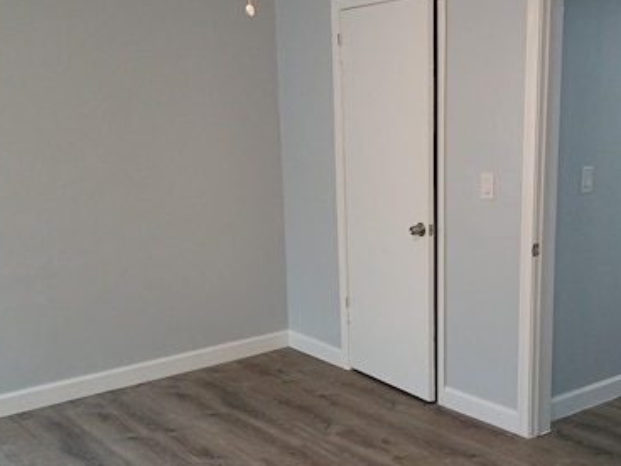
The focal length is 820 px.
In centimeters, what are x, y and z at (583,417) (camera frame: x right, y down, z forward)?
(139, 94, 407)

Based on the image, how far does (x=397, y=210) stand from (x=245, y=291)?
4.33 ft

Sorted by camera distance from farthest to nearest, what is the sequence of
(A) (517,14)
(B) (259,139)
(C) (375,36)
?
(B) (259,139) → (C) (375,36) → (A) (517,14)

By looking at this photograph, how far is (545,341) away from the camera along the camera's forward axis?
379 cm

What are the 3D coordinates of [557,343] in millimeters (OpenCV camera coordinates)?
(1236, 552, 4020)

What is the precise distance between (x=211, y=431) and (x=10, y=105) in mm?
1938

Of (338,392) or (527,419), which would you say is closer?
(527,419)

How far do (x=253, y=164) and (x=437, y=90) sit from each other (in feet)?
4.95

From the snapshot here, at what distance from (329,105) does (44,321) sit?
6.57ft

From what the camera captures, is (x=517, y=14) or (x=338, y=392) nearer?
(x=517, y=14)

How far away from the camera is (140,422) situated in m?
4.26

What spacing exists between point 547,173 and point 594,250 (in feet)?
2.30

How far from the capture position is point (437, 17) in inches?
159

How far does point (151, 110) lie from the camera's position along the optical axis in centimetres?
475

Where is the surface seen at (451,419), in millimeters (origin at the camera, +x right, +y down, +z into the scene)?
(720, 952, 4110)

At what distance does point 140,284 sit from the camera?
4824 mm

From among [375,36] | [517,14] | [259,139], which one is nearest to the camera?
[517,14]

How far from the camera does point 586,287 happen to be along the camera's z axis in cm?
411

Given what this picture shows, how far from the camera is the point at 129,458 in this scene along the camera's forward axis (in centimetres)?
383

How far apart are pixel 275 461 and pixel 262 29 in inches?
106

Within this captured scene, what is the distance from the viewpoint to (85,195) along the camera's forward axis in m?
4.57

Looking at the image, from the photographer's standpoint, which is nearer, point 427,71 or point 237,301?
point 427,71

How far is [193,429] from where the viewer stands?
4146mm
